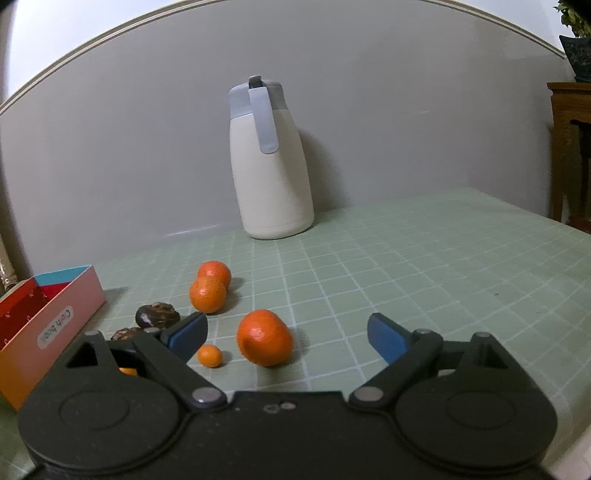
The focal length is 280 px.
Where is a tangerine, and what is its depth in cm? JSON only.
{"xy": [264, 337], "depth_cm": 18.7}
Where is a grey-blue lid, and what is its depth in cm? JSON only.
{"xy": [240, 103], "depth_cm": 40.5}
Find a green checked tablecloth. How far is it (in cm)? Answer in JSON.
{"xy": [425, 259], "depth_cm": 31.7}
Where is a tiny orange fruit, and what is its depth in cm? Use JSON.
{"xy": [209, 355], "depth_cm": 20.4}
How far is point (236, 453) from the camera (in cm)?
3.9
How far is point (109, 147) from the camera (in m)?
0.511
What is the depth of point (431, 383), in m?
0.056
